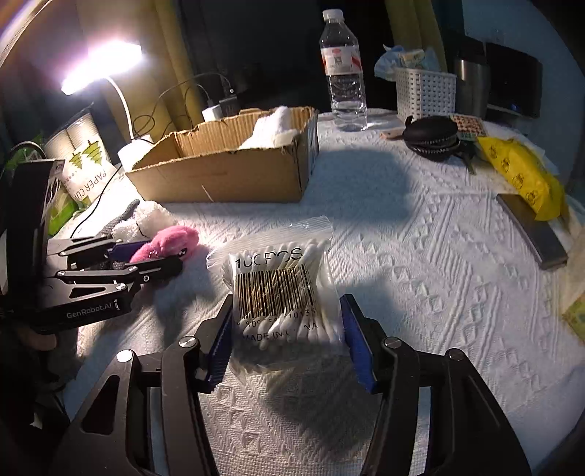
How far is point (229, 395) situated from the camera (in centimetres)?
10.8

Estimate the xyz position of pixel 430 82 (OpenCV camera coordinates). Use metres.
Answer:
(0.235, -0.260, 0.251)

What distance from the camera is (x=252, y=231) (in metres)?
0.208

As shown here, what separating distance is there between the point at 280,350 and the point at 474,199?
0.238 meters

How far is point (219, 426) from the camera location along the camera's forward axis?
9.4 cm

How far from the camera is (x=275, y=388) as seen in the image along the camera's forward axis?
4.29 inches

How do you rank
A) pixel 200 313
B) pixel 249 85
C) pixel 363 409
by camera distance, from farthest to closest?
1. pixel 249 85
2. pixel 200 313
3. pixel 363 409

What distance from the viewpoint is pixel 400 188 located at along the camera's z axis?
0.211 m

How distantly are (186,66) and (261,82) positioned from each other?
0.928 ft

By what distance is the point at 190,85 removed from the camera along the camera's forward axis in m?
0.494

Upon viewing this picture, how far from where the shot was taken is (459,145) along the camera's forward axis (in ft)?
0.765

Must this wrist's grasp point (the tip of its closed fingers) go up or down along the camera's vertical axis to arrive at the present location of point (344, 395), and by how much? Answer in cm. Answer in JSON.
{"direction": "down", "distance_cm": 4.9}

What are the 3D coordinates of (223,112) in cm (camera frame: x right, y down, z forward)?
(-12.9, -24.8, 37.7)

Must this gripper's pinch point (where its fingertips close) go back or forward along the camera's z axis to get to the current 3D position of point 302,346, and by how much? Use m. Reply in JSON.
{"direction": "back", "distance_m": 0.038}

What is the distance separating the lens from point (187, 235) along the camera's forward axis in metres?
0.180

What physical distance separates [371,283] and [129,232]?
233 millimetres

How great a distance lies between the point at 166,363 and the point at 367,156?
0.974 feet

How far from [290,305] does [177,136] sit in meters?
0.370

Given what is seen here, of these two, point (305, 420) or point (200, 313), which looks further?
point (200, 313)

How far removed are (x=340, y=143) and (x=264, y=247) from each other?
0.254 meters

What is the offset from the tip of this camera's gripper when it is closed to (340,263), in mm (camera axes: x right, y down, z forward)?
(37, -18, 34)

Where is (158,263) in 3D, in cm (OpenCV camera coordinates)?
(-10.6, 2.0, 16.1)

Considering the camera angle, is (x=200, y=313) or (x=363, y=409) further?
(x=200, y=313)

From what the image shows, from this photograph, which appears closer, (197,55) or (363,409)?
(363,409)

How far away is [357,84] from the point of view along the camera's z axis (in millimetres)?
285

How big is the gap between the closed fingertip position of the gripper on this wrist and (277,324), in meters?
0.034

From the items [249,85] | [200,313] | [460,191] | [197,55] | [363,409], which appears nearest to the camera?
[363,409]
